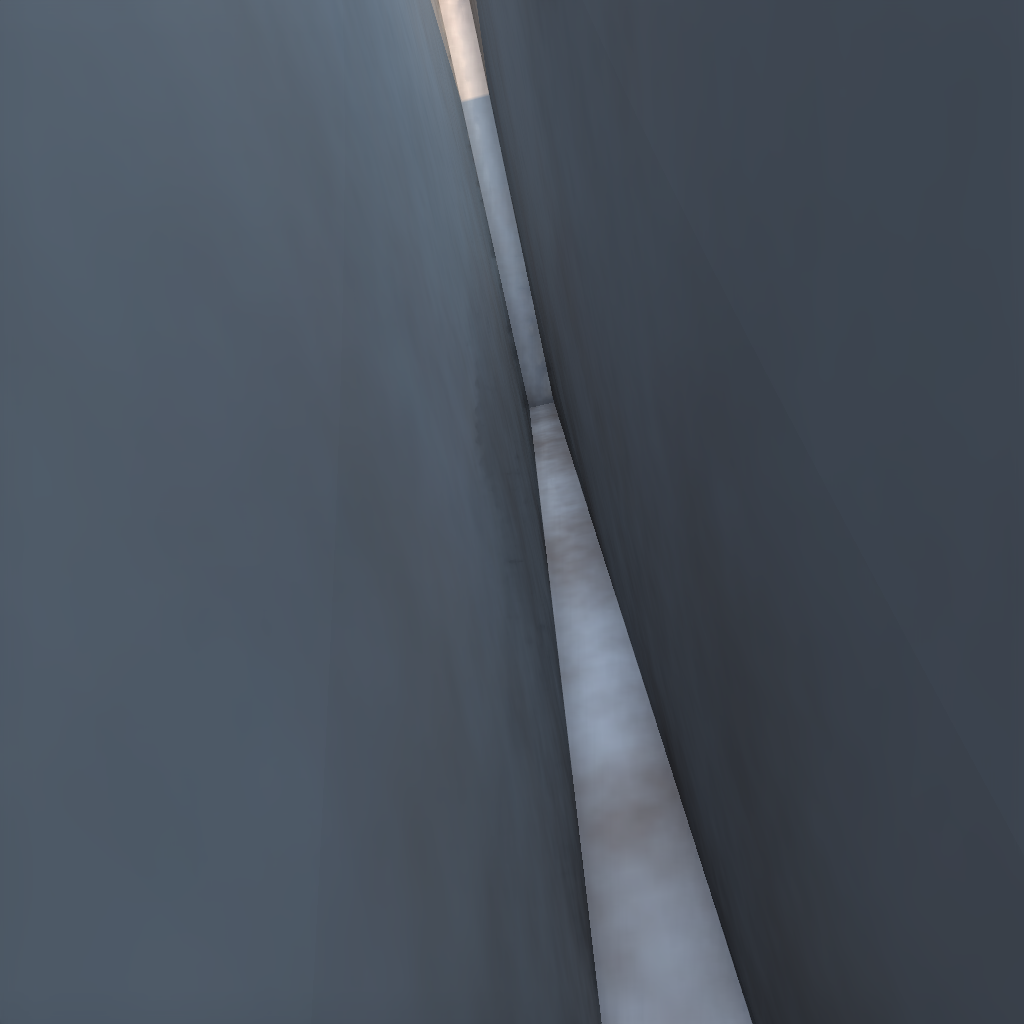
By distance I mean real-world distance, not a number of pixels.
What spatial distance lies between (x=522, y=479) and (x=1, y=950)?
3.153 feet

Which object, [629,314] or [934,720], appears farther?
[629,314]

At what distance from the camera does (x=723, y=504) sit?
0.221m

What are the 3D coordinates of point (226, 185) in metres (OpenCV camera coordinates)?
(-0.055, -0.063, 0.133)

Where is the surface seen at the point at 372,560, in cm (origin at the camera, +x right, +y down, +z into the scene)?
(-3.5, 1.2, 17.5)

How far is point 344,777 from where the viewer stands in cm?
12.8

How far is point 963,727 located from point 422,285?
342 mm

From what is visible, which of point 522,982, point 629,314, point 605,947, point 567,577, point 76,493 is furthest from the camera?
point 567,577

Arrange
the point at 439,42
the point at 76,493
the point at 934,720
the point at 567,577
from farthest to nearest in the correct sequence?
the point at 439,42
the point at 567,577
the point at 934,720
the point at 76,493

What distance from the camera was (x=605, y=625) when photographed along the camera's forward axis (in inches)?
39.30

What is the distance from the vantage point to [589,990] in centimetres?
45.1

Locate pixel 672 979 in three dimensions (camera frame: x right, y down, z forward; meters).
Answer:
(0.116, 0.338, 0.500)

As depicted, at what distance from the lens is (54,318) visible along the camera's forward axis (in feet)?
0.249

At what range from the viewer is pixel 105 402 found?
0.268 ft

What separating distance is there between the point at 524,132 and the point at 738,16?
810 mm

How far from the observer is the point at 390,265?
0.966 ft

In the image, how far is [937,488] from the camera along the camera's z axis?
9.4 centimetres

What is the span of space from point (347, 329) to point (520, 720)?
0.879ft

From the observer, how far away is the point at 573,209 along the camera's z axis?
477mm

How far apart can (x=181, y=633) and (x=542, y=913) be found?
301 millimetres

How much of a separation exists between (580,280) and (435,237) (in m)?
0.115

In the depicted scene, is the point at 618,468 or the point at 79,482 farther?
the point at 618,468

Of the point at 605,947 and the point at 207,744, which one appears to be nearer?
the point at 207,744
